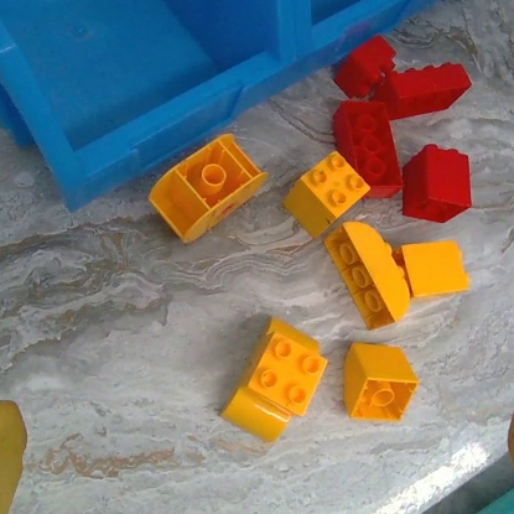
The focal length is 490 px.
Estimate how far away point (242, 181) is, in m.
0.274
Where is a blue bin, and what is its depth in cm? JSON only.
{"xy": [112, 56], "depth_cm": 31.5}
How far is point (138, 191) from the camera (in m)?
0.294
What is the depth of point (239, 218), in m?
0.305
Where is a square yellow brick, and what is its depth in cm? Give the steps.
Pixel: (323, 193)
Edges: (296, 218), (352, 169)
Apparent size = sqrt((352 - 296)^2 + (218 - 169)^2) = 74 px
True size: about 4.6 cm
Distance from the camera = focal length * true size / apparent size = 490 * 4.6 / 74 = 30.5 cm
